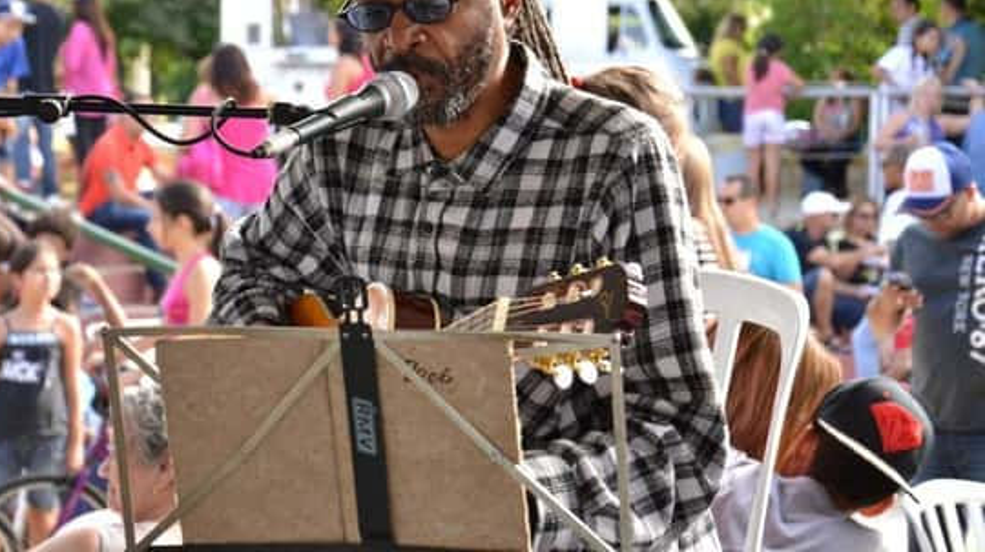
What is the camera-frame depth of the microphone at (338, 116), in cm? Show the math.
Opposite edges: (253, 149), (419, 98)
Actual size across the view ≈ 22.0 cm
Size in pixels = √((419 − 253)² + (149 − 98)²) = 174 px
Focal length ≈ 3160 px
Depth = focal length × actual size ÷ size in pixels = 3160 × 22.0 ÷ 174 = 399.5 cm
